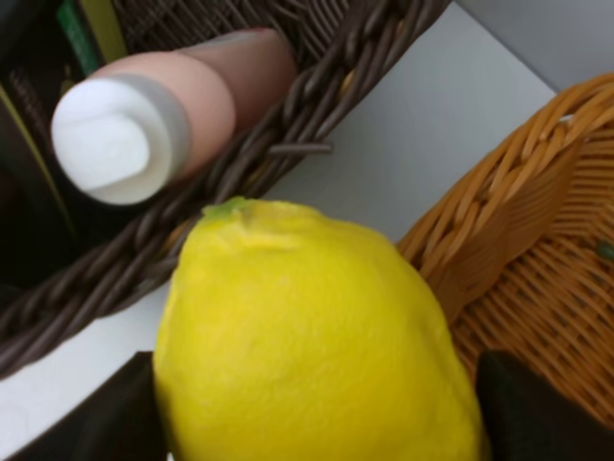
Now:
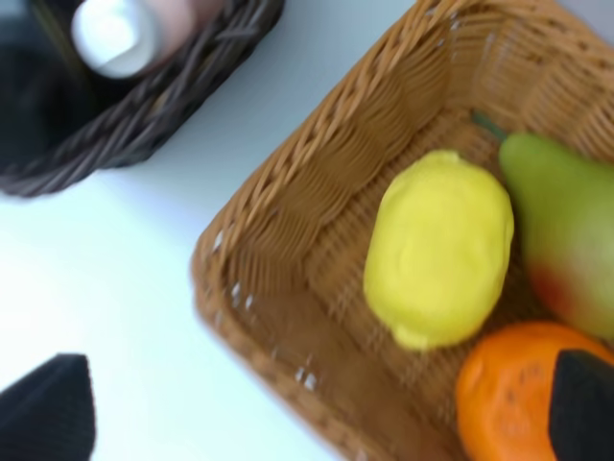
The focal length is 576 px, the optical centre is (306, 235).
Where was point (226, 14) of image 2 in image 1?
[283, 116]
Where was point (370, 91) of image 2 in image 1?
[479, 229]
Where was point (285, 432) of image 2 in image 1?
out of view
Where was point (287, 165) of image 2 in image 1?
hidden
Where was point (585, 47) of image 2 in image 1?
out of view
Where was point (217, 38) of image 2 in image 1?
[269, 152]
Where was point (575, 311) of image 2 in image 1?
out of view
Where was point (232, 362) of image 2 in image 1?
out of view
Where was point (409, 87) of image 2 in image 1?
[518, 217]
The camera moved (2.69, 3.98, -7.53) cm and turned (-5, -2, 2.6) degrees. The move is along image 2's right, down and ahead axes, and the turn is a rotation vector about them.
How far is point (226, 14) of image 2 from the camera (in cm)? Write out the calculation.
Match in image 1: (283, 116)
Lens distortion: small
Without the rotation = (283, 116) rotated by (5, 2, -2.6) degrees = (296, 63)
Shift in x = 296 - 226 = 70 px
Pixels from centre = 296 - 306 = -10 px
Depth = (focal length * move right - pixels from centre * move ahead) / shift = (576 * 2.69 - (-10) * (-7.53)) / 70 = (1549.44 - 75.3) / 70 = 1474.14 / 70 = 21.1 cm
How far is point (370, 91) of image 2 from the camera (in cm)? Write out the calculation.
Match in image 1: (479, 229)
Lens distortion: small
Without the rotation = (479, 229) rotated by (5, 2, -2.6) degrees = (501, 170)
Shift in x = 501 - 370 = 131 px
Pixels from centre = 501 - 306 = 195 px
Depth = (focal length * move right - pixels from centre * move ahead) / shift = (576 * 2.69 - 195 * (-7.53)) / 131 = (1549.44 - (-1468.35)) / 131 = 3017.79 / 131 = 23.0 cm
